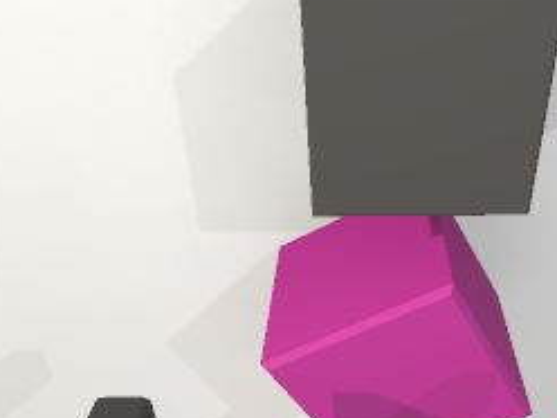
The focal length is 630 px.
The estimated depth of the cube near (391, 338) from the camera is 11.1 cm.
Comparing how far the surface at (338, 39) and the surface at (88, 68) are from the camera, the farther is the surface at (88, 68).
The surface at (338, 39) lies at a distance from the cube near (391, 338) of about 5.4 cm.
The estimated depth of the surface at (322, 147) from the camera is 9.6 cm.
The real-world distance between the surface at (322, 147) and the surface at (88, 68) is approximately 6.0 cm.
